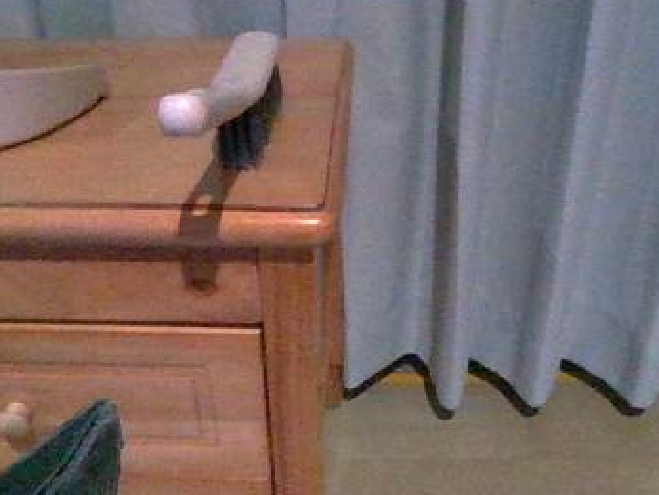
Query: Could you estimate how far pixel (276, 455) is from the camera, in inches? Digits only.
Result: 23.1
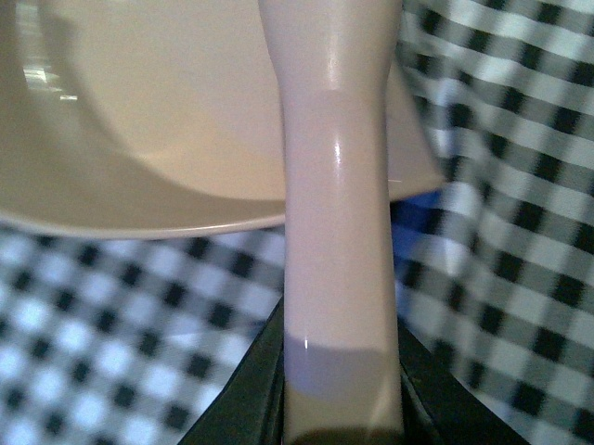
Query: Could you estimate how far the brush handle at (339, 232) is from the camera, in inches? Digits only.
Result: 3.0
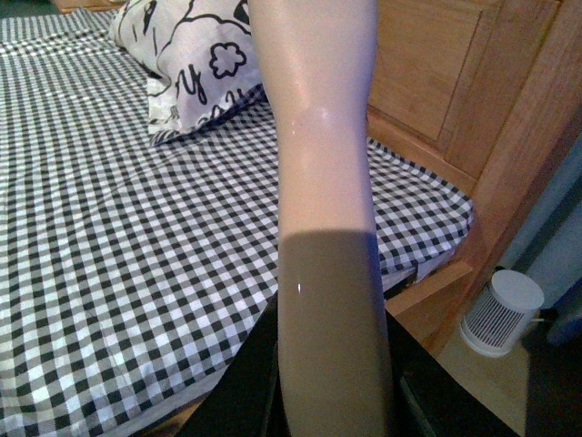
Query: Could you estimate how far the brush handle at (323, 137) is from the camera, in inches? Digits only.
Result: 3.4
